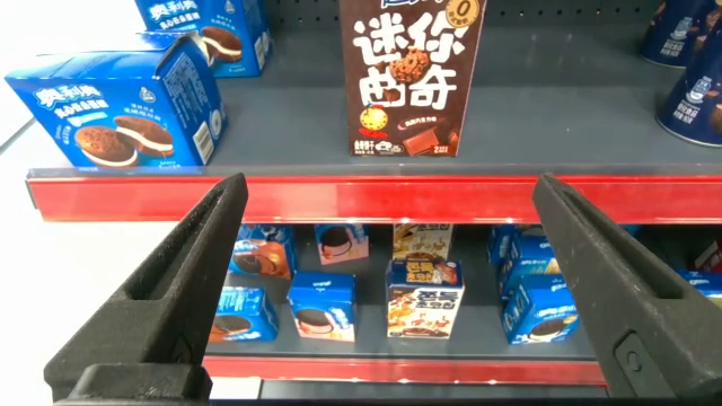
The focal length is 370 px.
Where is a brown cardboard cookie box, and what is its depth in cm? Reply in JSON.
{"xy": [412, 73], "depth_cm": 25.8}
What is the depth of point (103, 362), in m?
0.06
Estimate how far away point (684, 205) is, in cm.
29.8
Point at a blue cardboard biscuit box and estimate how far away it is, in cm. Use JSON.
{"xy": [119, 107], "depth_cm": 25.6}
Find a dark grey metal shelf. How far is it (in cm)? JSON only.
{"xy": [287, 142], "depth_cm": 32.5}
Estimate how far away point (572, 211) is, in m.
0.10
